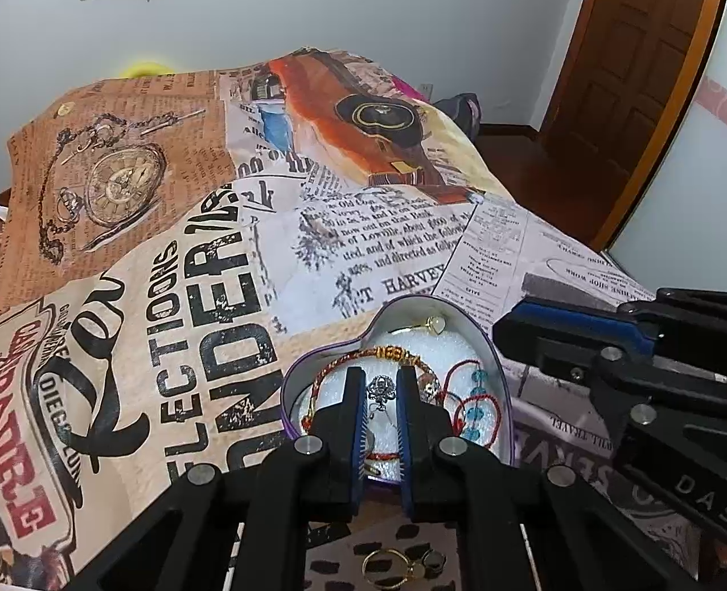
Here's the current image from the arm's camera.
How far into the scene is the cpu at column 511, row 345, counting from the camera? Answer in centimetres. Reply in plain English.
No cpu in view, so I can't say.

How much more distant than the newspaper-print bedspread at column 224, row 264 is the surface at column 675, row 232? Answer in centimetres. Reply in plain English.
Looks like 55.0 cm.

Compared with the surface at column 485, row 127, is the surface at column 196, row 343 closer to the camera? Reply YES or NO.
YES

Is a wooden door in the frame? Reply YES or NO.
YES

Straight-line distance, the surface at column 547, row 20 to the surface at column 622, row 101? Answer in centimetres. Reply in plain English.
It's about 60.2 cm.

